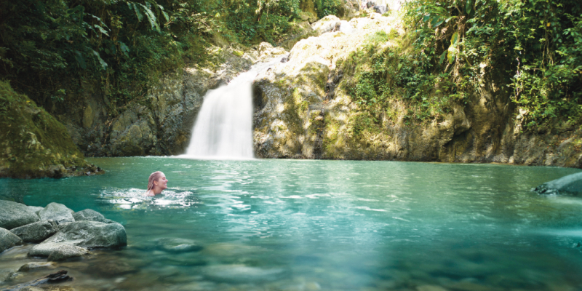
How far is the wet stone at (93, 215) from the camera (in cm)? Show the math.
Edges: (74, 219), (114, 222)
Real size ≈ 39.0 cm
Size in pixels = √((114 - 74)² + (222 - 219)²) = 40 px
Focal length ≈ 330 px
Depth = focal length × real size / size in pixels = 330 × 39.0 / 40 = 321.8 cm
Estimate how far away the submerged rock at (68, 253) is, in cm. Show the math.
Edges: (47, 259), (88, 250)
Real size ≈ 28.4 cm
Size in pixels = √((88 - 47)² + (259 - 250)²) = 42 px
Depth = focal length × real size / size in pixels = 330 × 28.4 / 42 = 223.1 cm
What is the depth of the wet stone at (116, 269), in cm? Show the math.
Edges: (91, 267), (136, 269)
Real size ≈ 28.3 cm
Size in pixels = √((136 - 91)² + (269 - 267)²) = 45 px
Depth = focal length × real size / size in pixels = 330 × 28.3 / 45 = 207.5 cm
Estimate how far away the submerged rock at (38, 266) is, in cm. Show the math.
Edges: (18, 269), (53, 262)
Real size ≈ 22.1 cm
Size in pixels = √((53 - 18)² + (269 - 262)²) = 36 px
Depth = focal length × real size / size in pixels = 330 × 22.1 / 36 = 202.6 cm
